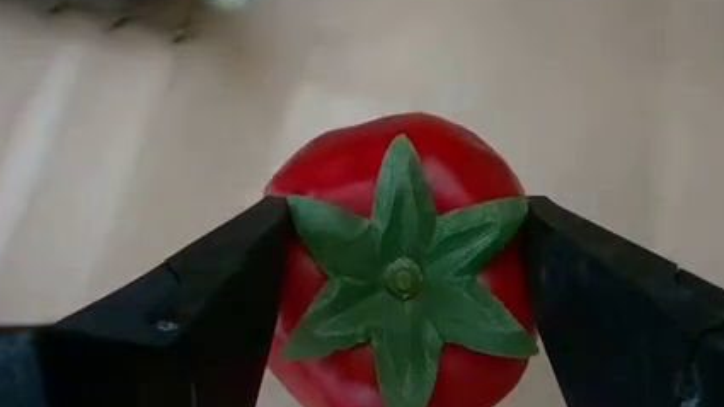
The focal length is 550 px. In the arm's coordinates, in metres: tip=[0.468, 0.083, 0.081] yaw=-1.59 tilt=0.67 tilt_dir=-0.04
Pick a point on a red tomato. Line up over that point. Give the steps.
Red tomato: at (396, 257)
Spot straight below the gripper: (410, 219)
Gap right in the picture ≈ -0.005 m
Gap up in the picture ≈ -0.008 m
Picture right, in the arm's axes = (cos(yaw), sin(yaw)) = (cos(-1.59), sin(-1.59)) = (-0.019, -1.000)
Picture up, in the arm's axes = (-sin(yaw), cos(yaw)) = (1.000, -0.019)
Move = gap right × picture right + gap up × picture up = -0.005 × (-0.019, -1.000) + (-0.008) × (1.000, -0.019) = (-0.008, 0.005) m
New position = tip + move = (0.468, 0.083) + (-0.008, 0.005) = (0.460, 0.088) m
Length of the move = √((-0.008)² + 0.005²) = 0.009 m
Lined up before the move (within 0.02 m)? 0.009 < 0.02, so yes
